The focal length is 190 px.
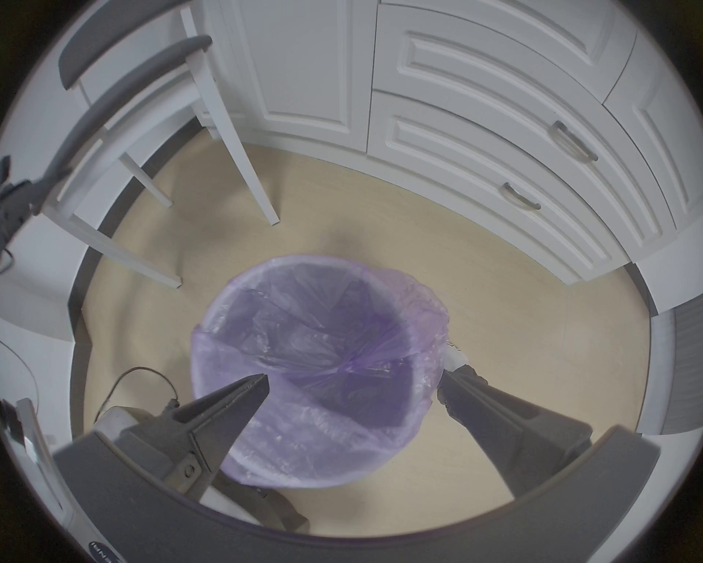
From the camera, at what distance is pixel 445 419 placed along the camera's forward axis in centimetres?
33.4

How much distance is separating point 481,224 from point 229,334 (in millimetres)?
639

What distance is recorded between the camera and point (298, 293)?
0.210 m

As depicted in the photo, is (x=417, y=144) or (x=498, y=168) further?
(x=417, y=144)

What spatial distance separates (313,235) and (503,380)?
1.989ft

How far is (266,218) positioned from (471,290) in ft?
1.899

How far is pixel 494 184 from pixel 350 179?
0.392m

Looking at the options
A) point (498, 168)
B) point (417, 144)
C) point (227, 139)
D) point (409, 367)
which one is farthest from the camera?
point (417, 144)

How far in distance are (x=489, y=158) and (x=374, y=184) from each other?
320 millimetres

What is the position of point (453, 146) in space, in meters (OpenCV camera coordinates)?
(0.222, -0.294, 0.327)

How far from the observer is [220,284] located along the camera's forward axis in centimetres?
42.7

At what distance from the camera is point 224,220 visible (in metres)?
0.491

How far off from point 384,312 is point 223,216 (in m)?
0.574

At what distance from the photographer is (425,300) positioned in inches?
7.56

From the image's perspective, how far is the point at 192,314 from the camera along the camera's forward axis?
15.77 inches

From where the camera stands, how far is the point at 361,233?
47.6 centimetres

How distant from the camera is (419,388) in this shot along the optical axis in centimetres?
15.0

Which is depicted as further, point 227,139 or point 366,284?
point 227,139

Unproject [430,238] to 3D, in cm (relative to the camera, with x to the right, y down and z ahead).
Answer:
(20.9, -11.6, 47.3)

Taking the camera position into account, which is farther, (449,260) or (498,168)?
(449,260)

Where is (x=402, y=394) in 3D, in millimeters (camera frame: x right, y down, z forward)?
(49, 106, 160)

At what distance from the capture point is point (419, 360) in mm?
158

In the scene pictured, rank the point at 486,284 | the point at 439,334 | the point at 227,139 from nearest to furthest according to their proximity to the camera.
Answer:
the point at 439,334 → the point at 227,139 → the point at 486,284
